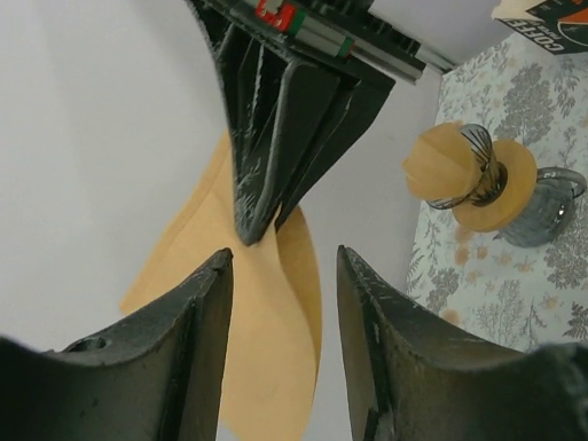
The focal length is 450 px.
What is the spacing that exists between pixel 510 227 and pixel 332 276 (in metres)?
0.292

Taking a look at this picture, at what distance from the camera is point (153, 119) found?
0.654 metres

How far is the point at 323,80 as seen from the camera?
0.509 ft

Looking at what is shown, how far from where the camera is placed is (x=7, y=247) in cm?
55.4

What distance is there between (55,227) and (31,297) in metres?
0.091

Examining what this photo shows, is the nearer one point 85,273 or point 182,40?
point 85,273

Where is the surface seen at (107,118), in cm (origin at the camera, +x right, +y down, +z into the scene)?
(-26.5, -14.5, 62.8)

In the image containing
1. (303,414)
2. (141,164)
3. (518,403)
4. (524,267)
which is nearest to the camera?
(518,403)

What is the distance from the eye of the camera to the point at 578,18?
549 mm

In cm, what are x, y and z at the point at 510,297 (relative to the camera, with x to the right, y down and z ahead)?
(28.7, 10.1, 59.8)

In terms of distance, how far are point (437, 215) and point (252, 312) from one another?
647mm

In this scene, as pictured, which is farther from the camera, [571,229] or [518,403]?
[571,229]

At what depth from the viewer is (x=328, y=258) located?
75.2 cm

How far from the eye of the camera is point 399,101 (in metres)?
0.882

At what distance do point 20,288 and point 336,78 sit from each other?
0.549 metres

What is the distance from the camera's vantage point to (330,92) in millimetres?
160

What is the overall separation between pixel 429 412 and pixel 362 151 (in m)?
0.789

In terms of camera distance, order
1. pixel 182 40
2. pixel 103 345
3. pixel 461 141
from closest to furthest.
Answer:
pixel 103 345 < pixel 461 141 < pixel 182 40

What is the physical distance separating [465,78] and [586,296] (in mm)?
490

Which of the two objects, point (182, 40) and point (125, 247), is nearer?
point (125, 247)

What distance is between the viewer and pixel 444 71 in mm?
945

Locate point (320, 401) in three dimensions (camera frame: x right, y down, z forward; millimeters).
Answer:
(41, 278, 701)

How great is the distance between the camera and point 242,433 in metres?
0.204
